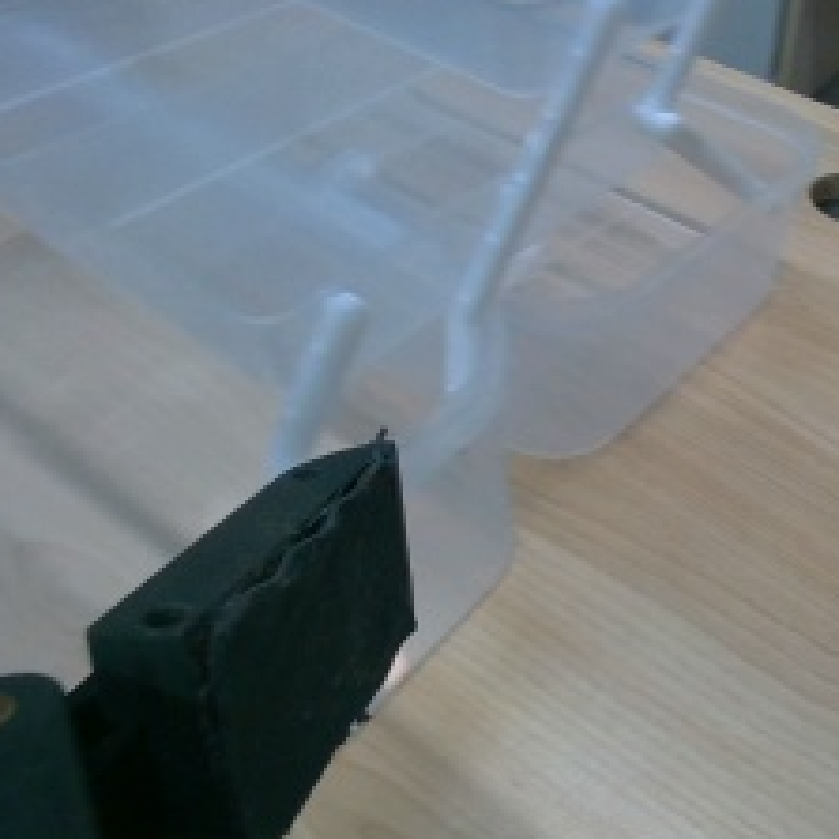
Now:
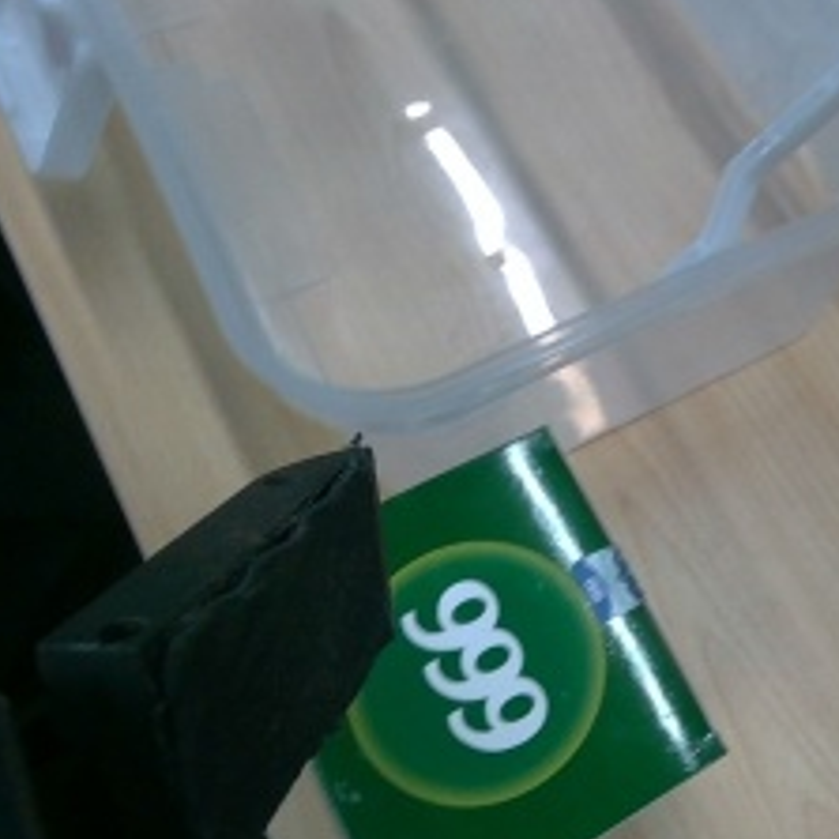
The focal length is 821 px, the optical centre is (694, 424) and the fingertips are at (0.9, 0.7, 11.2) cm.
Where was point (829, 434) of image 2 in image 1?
[564, 655]
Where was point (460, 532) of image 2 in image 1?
out of view
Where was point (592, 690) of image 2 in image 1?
out of view
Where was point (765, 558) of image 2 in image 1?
[542, 817]
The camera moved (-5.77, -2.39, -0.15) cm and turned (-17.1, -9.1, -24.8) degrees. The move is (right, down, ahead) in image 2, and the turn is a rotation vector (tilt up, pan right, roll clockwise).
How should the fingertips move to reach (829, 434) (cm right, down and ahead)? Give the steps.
In image 1: (564, 655)
Lens distortion: small
Without the rotation = (564, 655) rotated by (17.1, 9.1, 24.8) degrees = (665, 365)
Disparity in x = 665 - 829 = -164 px
Pixels from centre = 665 - 694 = -29 px
Depth = (focal length * move right - pixels from centre * move ahead) / disparity = (821 * (-5.77) - (-29) * (-0.15)) / (-164) = (-4737.17 - 4.35) / (-164) = -4741.52 / (-164) = 28.9 cm
Right of the camera = (x - centre x) * depth / focal length = (829 - 694) * 28.9 / 821 = 4.8 cm
Down from the camera = (y - centre y) * depth / focal length = (434 - 424) * 28.9 / 821 = 0.4 cm
From the fingertips = (right, down, depth) - fingertips = (4.8, 0.4, 28.9) - (0.9, 0.7, 11.2) = (3.9, -0.3, 17.7) cm
Between the fingers? no
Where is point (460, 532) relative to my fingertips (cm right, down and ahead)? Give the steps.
In image 1: out of view, so can't triangulate
Estimated depth ~ 18.2 cm
Right of the camera = (x - centre x) * depth / focal length = (460 - 694) * 18.2 / 821 = -5.2 cm
Down from the camera = (y - centre y) * depth / focal length = (532 - 424) * 18.2 / 821 = 2.4 cm
From the fingertips = (right, down, depth) - fingertips = (-5.2, 2.4, 18.2) - (0.9, 0.7, 11.2) = (-6.1, 1.7, 7.0) cm
Between the fingers? no
